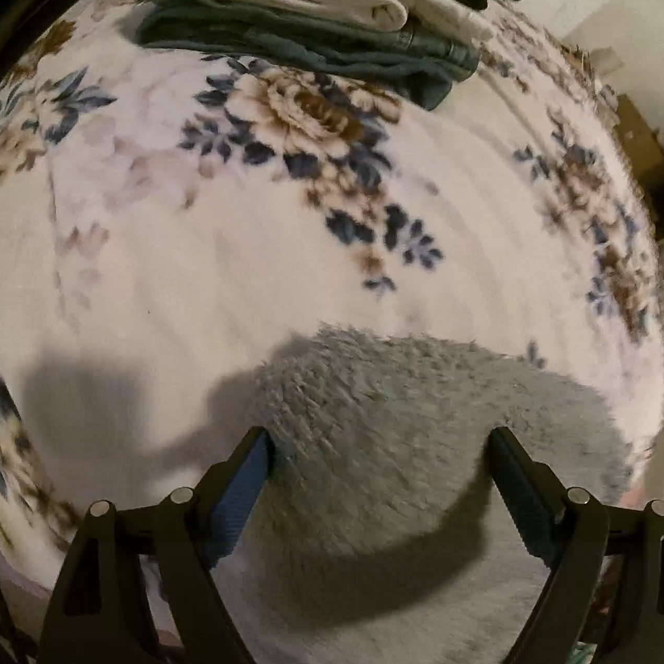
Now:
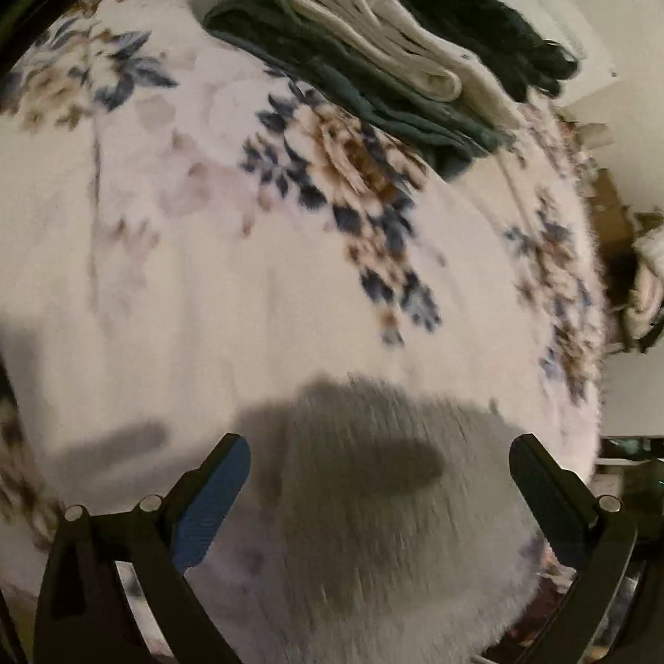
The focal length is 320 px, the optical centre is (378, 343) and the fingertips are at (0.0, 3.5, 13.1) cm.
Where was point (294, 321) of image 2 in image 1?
[250, 280]
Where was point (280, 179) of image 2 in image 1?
[221, 146]
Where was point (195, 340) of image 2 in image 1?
[150, 319]
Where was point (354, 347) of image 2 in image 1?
[329, 297]
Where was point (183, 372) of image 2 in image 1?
[146, 353]
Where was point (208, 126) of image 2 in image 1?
[147, 122]
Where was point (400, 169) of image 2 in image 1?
[367, 107]
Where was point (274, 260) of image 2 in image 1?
[221, 222]
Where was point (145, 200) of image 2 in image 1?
[94, 205]
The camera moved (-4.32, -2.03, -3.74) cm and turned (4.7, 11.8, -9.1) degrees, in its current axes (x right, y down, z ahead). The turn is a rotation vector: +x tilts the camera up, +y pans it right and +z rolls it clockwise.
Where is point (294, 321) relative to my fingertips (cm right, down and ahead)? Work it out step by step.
In image 1: (250, 280)
Lens distortion: small
Corrected for the turn = (250, 280) rotated by (-4.7, -11.8, 9.1) degrees = (180, 275)
Shift in x = 180 - 294 = -114 px
Pixels from centre = 180 - 378 = -198 px
Depth = (focal length × move right - pixels from centre × move ahead) / shift = (320 × (-4.32) - (-198) × (-3.74)) / (-114) = (-1382.4 - 740.52) / (-114) = -2122.92 / (-114) = 18.6 cm
Right of the camera = (x - centre x) × depth / focal length = (294 - 378) × 18.6 / 320 = -4.9 cm
Down from the camera = (y - centre y) × depth / focal length = (321 - 343) × 18.6 / 320 = -1.3 cm
Offset = (right, down, depth) - fingertips = (-4.9, -1.3, 18.6) - (0.0, 3.5, 13.1) = (-4.9, -4.8, 5.5) cm
Between the fingers? no
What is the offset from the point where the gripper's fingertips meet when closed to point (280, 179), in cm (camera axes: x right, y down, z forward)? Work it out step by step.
In image 1: (221, 146)
Lens distortion: too large to triangulate
Depth ≈ 17.7 cm
Right of the camera ≈ -6.2 cm
Down from the camera ≈ -10.4 cm
Offset = (right, down, depth) - fingertips = (-6.2, -10.4, 17.7) - (0.0, 3.5, 13.1) = (-6.2, -13.9, 4.6) cm
Between the fingers? no
